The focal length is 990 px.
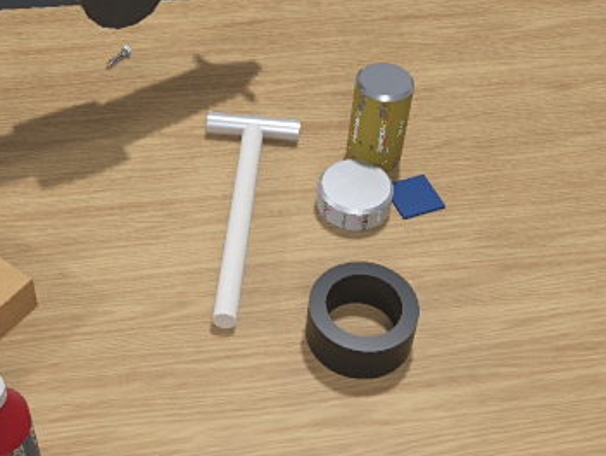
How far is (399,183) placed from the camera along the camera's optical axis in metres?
1.156

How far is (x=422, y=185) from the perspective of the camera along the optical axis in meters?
1.156

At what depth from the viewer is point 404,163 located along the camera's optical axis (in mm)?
1185

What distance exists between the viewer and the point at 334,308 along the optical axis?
1.034 metres

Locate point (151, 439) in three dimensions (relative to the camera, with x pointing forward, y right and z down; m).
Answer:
(0.924, -0.140, 0.195)

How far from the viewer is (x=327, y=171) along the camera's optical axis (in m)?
1.118

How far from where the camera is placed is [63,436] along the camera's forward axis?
0.920 m

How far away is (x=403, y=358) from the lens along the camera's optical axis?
987 millimetres

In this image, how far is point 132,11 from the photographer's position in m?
1.040

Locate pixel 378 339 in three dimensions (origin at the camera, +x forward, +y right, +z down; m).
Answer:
(0.956, 0.073, 0.106)

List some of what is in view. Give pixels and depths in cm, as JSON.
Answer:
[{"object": "can", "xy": [380, 114], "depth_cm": 109.4}, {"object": "bottle", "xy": [0, 441], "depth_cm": 79.8}]
